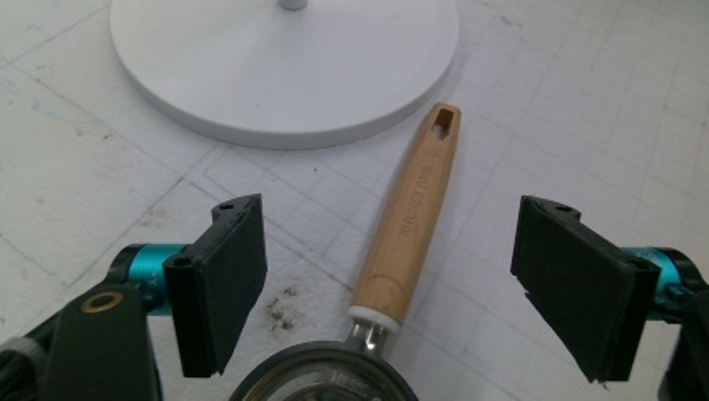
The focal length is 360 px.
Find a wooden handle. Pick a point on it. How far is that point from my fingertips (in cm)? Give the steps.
Where the fingertips would meet: pixel (387, 221), depth ≈ 11.2 cm
Wooden handle: pixel (408, 219), depth ≈ 14.9 cm
Ahead = object depth - fingertip depth = 14.9 - 11.2 = 3.7 cm
Right of the fingertips ≈ 1.2 cm
Down from the fingertips ≈ 0.2 cm
Straight-line distance = √(ahead² + right² + down²) = √(3.7² + 1.2² + 0.2²) = 3.9 cm
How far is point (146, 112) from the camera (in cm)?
18.8
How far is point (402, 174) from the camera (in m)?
0.166
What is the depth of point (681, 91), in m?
0.228
